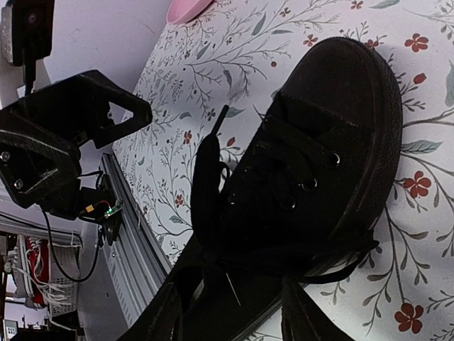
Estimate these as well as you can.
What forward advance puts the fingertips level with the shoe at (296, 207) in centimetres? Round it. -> 4
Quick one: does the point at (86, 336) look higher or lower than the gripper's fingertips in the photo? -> lower
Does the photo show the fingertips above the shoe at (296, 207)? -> no
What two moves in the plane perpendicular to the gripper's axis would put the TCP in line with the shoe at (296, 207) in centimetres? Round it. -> 3 to the right, 2 up
